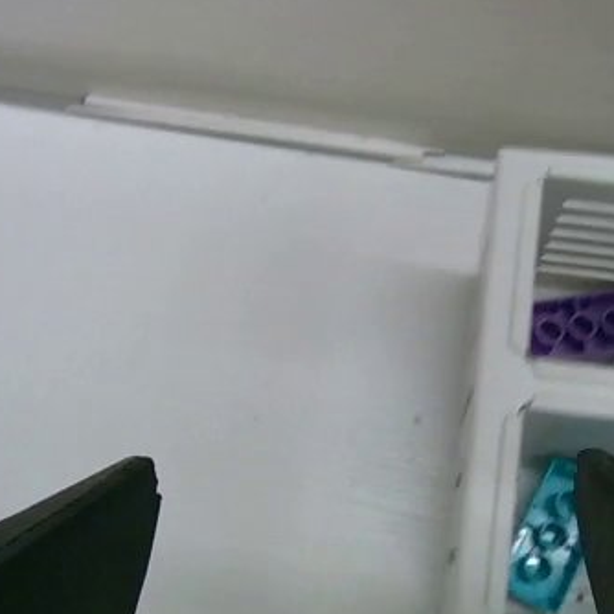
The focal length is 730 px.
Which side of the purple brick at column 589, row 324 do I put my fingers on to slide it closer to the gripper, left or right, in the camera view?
Right.
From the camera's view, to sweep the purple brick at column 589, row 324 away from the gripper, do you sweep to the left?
No.
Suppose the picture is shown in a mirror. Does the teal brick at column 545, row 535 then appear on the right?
No.
